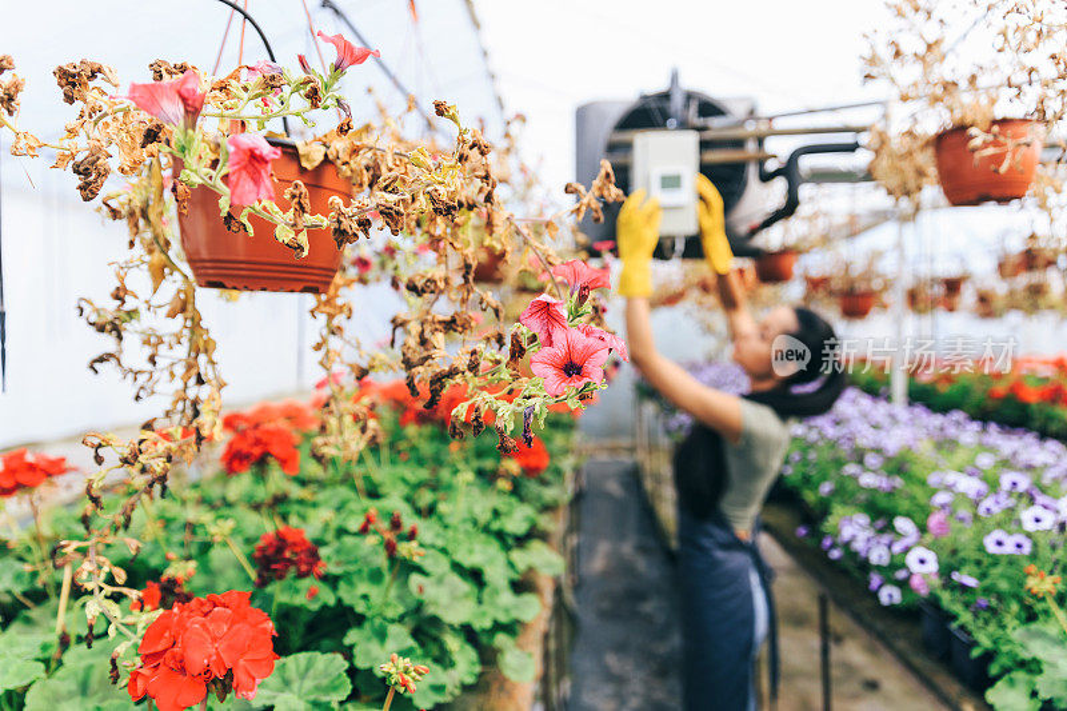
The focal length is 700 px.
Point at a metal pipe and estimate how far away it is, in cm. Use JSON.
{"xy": [752, 132], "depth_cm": 150.0}
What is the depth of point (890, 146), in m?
1.466
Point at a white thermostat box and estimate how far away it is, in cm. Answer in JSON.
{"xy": [668, 176], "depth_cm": 141.7}
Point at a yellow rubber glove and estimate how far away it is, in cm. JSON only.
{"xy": [638, 243], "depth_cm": 152.5}
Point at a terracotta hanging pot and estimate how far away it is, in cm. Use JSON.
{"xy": [262, 246], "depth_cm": 83.6}
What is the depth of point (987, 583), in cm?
149.4
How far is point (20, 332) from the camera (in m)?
1.771
